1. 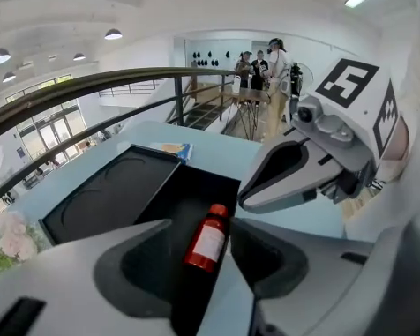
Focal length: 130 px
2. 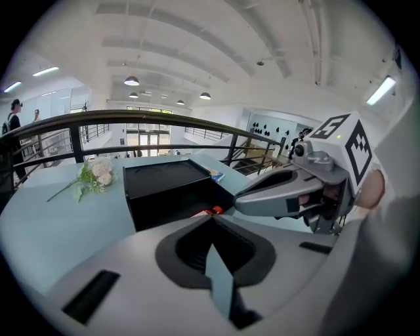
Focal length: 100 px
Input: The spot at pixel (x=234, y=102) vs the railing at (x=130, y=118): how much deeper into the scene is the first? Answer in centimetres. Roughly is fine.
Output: Approx. 390 centimetres
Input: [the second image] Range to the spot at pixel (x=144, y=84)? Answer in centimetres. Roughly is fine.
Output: Approx. 376 centimetres
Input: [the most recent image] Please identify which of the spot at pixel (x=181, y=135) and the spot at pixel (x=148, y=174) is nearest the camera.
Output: The spot at pixel (x=148, y=174)
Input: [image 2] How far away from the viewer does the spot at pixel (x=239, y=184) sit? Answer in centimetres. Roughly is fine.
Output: Approx. 46 centimetres
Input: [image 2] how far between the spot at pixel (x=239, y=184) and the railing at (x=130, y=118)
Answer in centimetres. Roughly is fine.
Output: Approx. 71 centimetres
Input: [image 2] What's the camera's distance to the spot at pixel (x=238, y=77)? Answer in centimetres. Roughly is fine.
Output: Approx. 357 centimetres
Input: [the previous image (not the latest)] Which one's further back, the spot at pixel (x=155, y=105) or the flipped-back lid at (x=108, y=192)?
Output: The spot at pixel (x=155, y=105)
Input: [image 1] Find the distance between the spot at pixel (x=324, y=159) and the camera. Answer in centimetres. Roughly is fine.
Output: Approx. 11 centimetres
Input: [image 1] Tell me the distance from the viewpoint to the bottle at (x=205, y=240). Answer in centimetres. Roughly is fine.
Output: Approx. 17 centimetres
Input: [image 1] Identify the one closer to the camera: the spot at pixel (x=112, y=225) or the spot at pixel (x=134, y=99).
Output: The spot at pixel (x=112, y=225)
